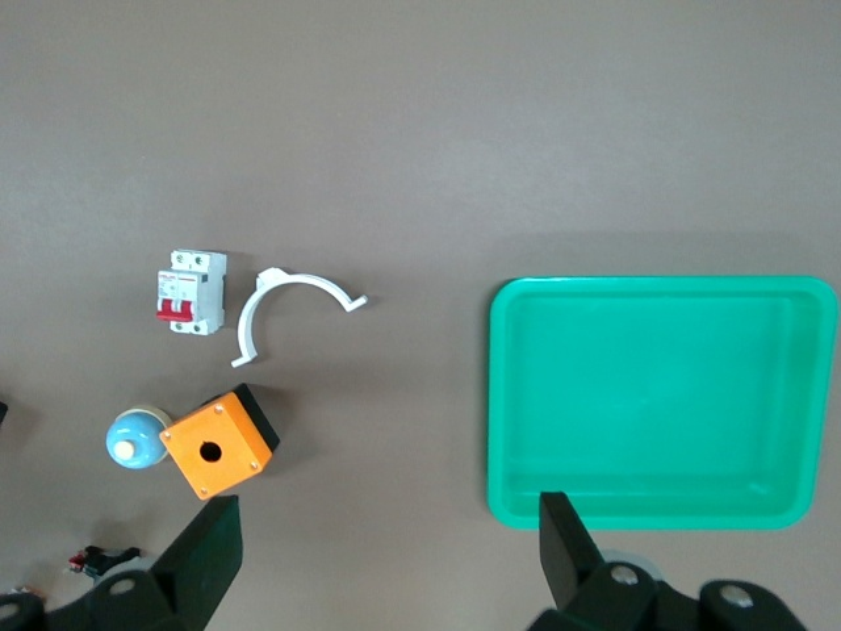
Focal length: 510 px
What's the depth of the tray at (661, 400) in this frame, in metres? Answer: ~0.525 metres.
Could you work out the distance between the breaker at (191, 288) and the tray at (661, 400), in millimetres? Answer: ~473 millimetres.
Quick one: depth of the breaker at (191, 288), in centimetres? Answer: ~45.1 centimetres.
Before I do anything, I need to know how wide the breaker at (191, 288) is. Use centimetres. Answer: ~6.1 centimetres.
